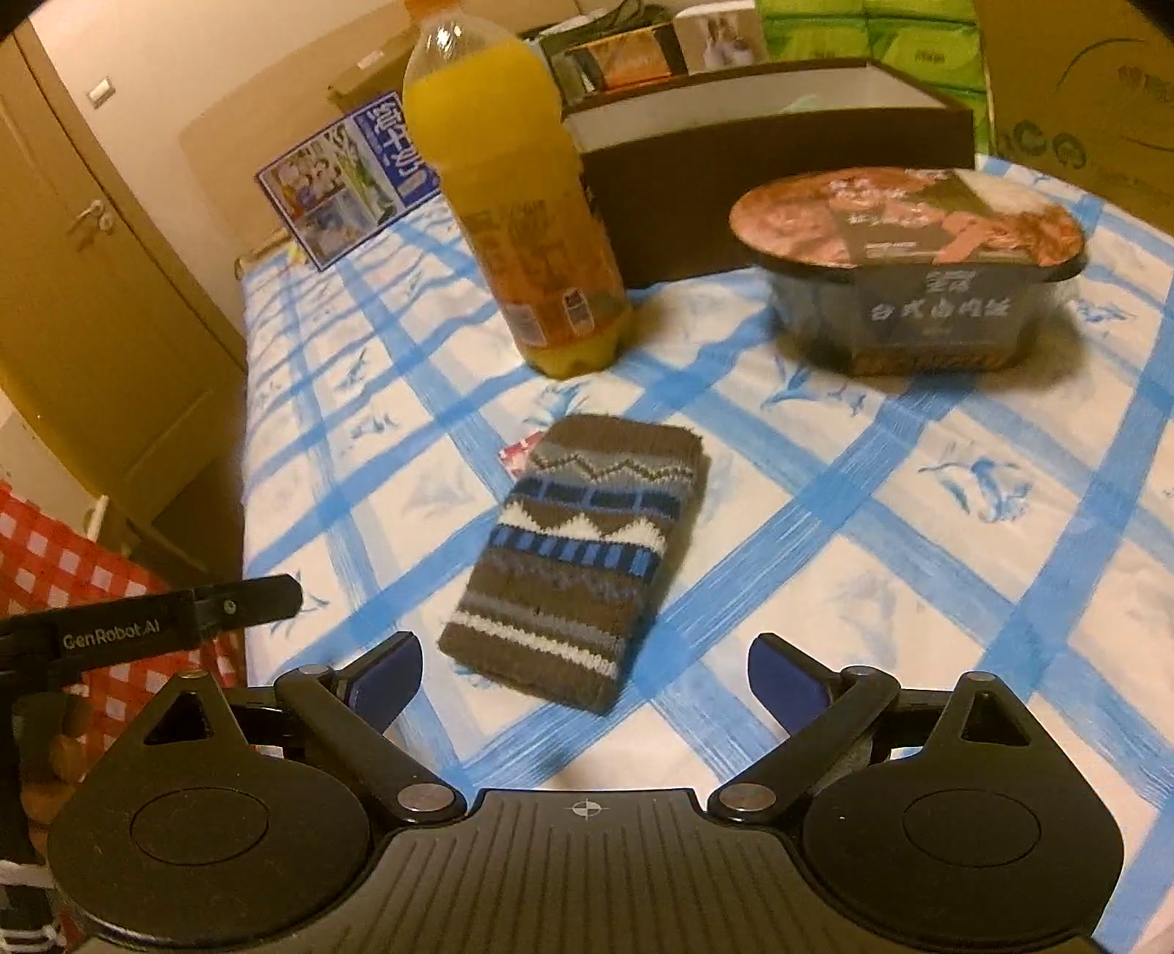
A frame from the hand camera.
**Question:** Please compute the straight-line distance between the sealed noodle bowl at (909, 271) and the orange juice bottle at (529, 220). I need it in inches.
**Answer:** Roughly 8.0in in a straight line.

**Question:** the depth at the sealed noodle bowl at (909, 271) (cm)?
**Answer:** 20.2cm from the camera.

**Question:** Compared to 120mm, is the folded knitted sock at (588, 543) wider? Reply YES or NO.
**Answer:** NO

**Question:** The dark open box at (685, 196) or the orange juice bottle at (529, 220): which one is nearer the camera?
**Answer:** The closer one is the orange juice bottle.

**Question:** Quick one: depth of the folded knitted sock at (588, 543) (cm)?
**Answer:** About 24.9cm.

